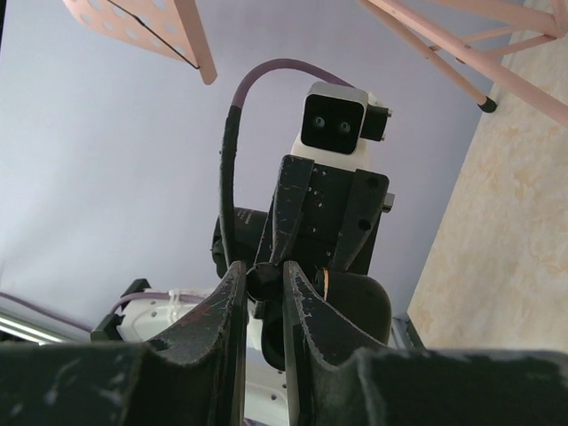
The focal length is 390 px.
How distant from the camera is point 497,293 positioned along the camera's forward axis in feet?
1.40

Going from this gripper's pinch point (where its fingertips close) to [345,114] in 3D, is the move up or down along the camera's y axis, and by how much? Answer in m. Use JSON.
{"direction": "up", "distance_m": 0.088}

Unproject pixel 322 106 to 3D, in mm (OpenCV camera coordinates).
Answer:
(26, -72, 259)

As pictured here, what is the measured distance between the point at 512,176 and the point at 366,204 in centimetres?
33.3

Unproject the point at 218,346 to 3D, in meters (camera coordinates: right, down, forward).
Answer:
(-0.012, 0.025, 0.070)

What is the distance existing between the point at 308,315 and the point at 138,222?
2.510 feet

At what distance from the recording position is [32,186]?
2.662 feet

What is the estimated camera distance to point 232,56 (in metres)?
0.71

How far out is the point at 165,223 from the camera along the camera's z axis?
30.87 inches

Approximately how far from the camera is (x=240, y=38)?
2.324 ft

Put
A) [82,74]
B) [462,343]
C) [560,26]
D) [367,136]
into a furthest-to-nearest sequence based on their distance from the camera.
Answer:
[82,74]
[462,343]
[560,26]
[367,136]

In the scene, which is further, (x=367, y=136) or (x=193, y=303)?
(x=193, y=303)

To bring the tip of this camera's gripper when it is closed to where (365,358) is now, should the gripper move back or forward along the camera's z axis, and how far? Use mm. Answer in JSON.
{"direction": "back", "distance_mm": 111}

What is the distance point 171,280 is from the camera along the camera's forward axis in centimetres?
80.2

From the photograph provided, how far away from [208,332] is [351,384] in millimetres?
44

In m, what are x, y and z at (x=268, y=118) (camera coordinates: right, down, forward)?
(-0.030, -0.178, 0.726)

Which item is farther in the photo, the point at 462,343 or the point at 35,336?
the point at 35,336

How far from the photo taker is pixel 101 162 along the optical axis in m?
0.78

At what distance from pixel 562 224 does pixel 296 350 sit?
1.212 ft

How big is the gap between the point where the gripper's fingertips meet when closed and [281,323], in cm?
3.3

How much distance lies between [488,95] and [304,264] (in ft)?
1.88

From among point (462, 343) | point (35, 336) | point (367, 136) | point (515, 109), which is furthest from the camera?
point (35, 336)

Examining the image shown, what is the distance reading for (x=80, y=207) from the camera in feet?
2.63

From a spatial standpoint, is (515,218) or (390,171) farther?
(390,171)

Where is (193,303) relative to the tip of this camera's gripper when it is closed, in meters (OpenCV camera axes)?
(-0.093, 0.076, 0.266)

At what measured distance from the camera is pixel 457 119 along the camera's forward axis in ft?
2.25

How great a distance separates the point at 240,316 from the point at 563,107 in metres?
0.34
